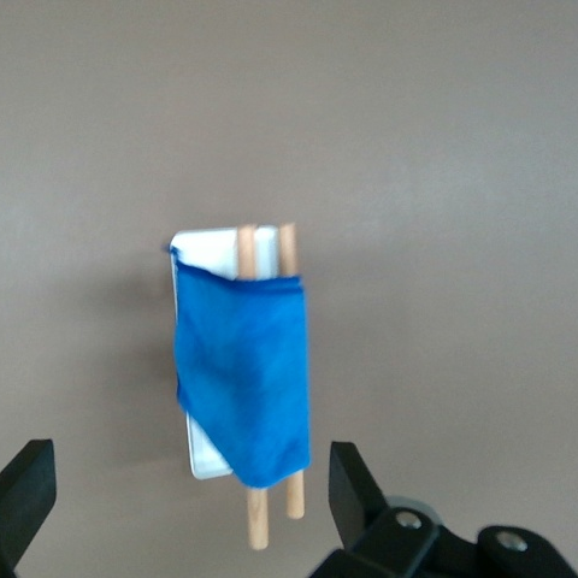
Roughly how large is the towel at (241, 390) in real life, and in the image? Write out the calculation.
Physical span: about 15.2 cm
Edge pixels: (239, 279), (244, 484)
Apparent span = sqrt((244 - 239)^2 + (484 - 279)^2) = 205 px
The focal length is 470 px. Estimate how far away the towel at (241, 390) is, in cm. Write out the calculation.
Depth = focal length * physical span / apparent span = 470 * 15.2 / 205 = 34.8 cm
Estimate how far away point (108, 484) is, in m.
0.447
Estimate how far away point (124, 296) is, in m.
0.440
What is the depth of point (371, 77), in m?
0.483
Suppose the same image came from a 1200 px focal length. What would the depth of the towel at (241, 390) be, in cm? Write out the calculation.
Depth = focal length * physical span / apparent span = 1200 * 15.2 / 205 = 89.0 cm
